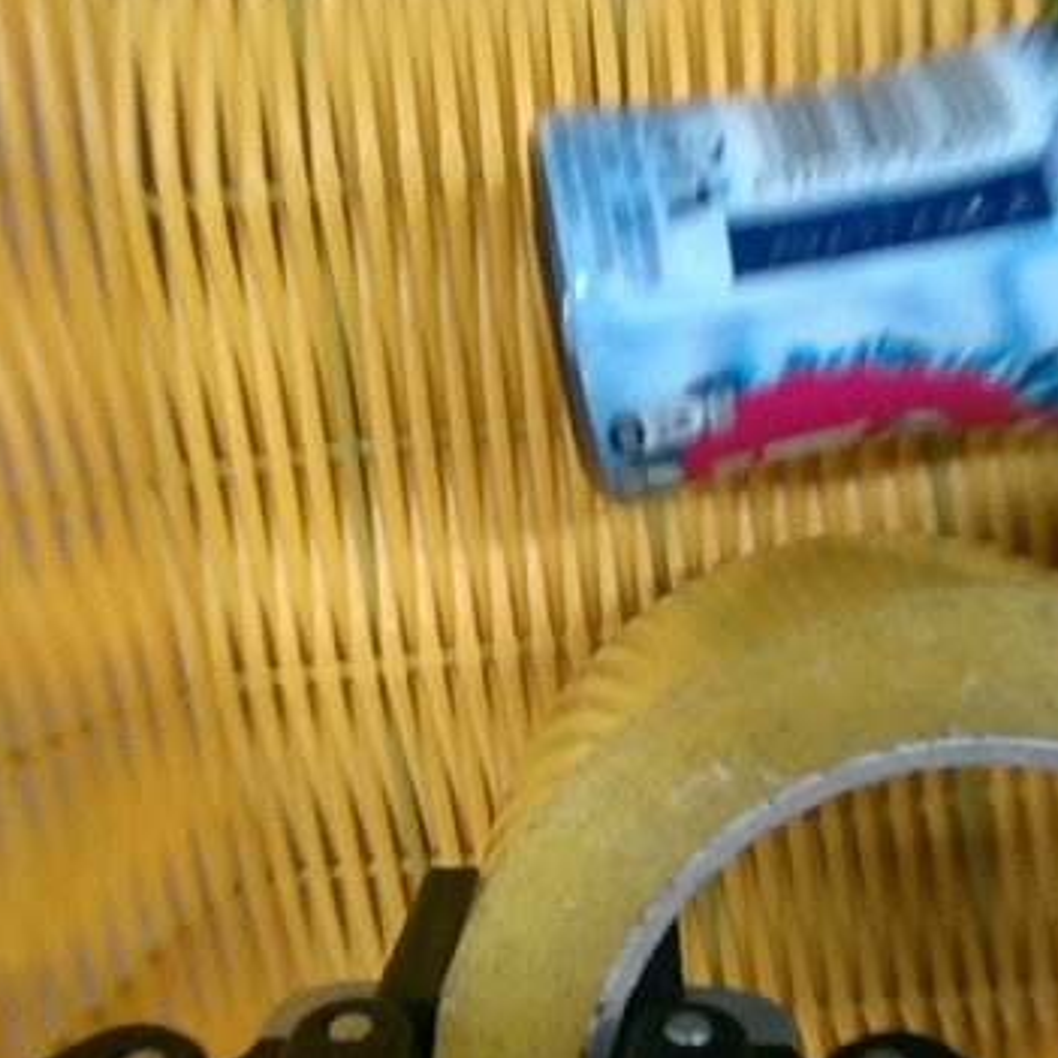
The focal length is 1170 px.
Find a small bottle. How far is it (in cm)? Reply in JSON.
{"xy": [896, 245], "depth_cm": 12.3}
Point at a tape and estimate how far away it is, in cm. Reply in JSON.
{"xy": [987, 821], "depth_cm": 18.3}
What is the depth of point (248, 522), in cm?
17.3
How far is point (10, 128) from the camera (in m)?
0.15
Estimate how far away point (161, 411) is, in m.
0.17
